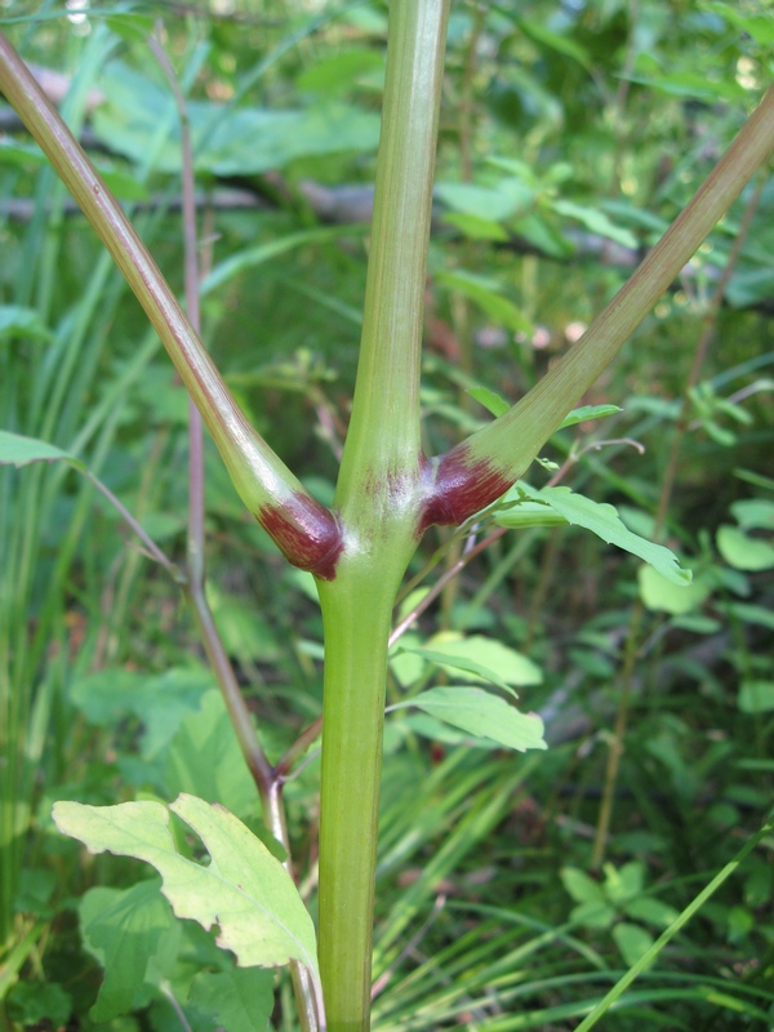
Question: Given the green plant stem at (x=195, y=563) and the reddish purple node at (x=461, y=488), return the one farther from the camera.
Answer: the green plant stem

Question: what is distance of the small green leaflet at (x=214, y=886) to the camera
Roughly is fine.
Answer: 21 centimeters

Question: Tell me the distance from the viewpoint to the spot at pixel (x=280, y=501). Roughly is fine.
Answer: 23 centimeters

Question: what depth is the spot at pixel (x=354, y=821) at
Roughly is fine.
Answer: 23 centimeters

